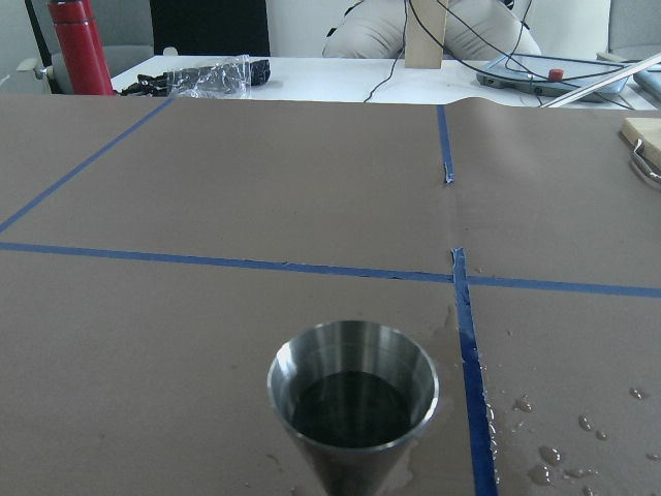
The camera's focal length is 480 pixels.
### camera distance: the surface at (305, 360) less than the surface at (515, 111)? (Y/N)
Y

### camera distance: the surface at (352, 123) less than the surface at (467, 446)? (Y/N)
N

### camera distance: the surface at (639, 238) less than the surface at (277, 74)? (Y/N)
Y

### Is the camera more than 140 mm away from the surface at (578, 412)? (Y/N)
Y

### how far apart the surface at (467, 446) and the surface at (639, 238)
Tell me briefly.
Best guess: 264 mm.

